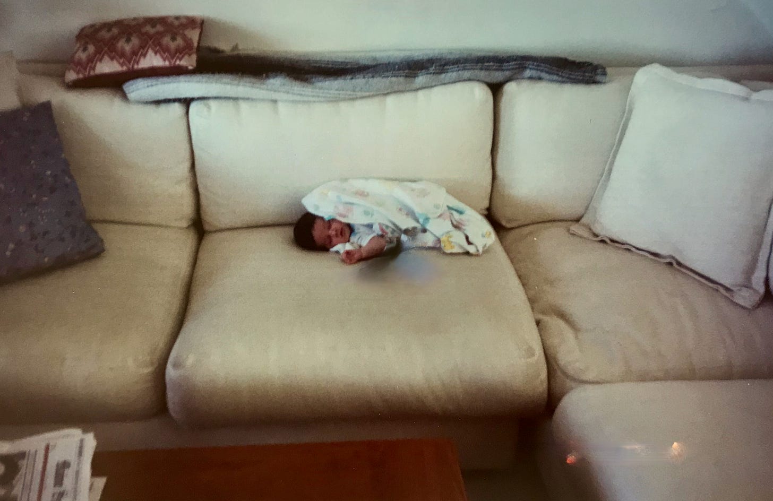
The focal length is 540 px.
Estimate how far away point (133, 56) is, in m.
1.53
